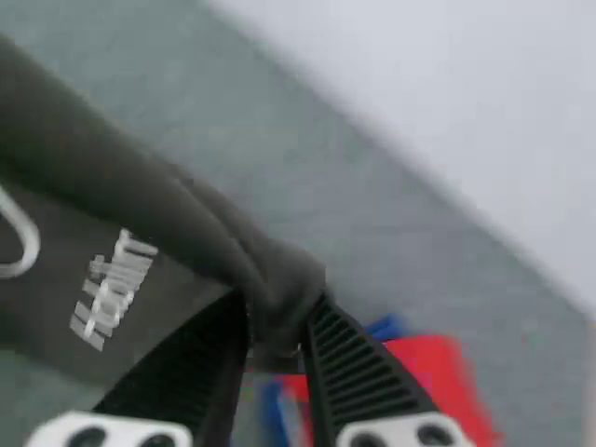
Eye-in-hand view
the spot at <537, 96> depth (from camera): 0.451 m
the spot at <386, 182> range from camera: 0.487 m
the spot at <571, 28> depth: 0.395 m
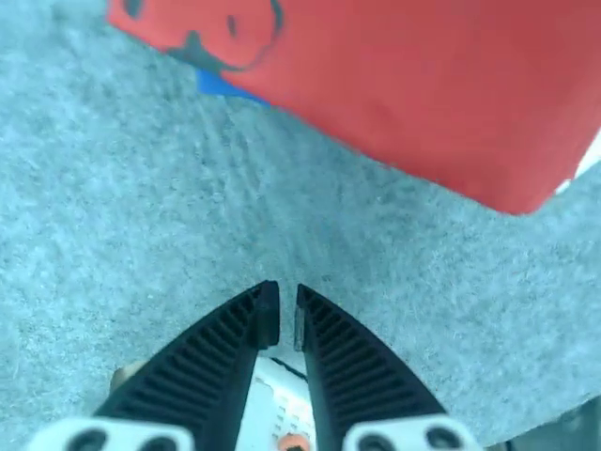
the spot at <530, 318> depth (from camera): 0.233 m
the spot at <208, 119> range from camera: 0.191 m
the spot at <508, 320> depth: 0.234 m
